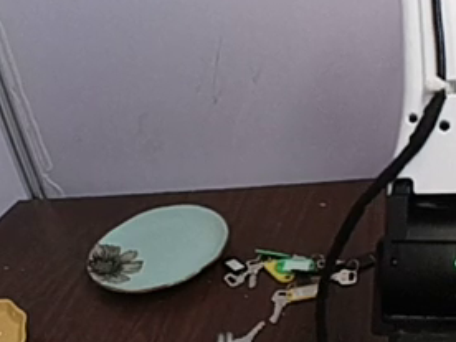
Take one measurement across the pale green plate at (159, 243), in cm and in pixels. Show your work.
Physical size ≈ 19.8 cm
Edges: (87, 272), (227, 226)
Size in pixels = √((227 - 87)² + (272 - 226)²) = 147 px
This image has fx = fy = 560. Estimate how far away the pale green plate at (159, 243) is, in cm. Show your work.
Depth = focal length × physical size / size in pixels = 560 × 19.8 / 147 = 75.4 cm
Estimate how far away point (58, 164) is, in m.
1.05
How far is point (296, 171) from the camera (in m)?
0.91
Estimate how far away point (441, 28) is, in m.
0.29
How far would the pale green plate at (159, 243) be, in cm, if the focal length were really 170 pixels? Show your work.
Depth = focal length × physical size / size in pixels = 170 × 19.8 / 147 = 22.9 cm
